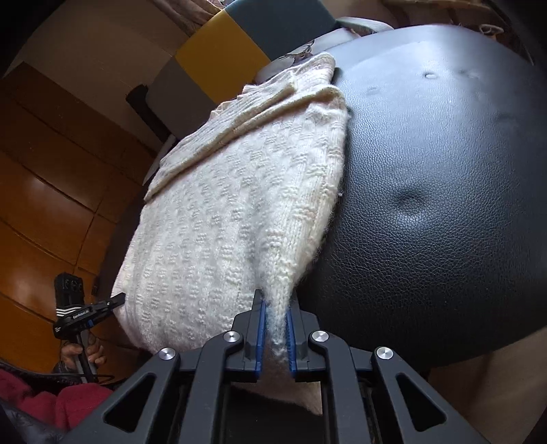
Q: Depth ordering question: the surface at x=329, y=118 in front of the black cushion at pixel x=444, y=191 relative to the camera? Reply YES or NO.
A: NO
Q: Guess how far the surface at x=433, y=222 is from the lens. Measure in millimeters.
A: 101 mm
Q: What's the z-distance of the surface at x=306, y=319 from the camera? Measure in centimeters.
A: 8.7 cm
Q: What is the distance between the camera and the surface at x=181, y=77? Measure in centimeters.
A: 81.8 cm
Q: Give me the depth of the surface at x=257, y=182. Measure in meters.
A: 0.189 m
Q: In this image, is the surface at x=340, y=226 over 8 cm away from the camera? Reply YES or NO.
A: YES
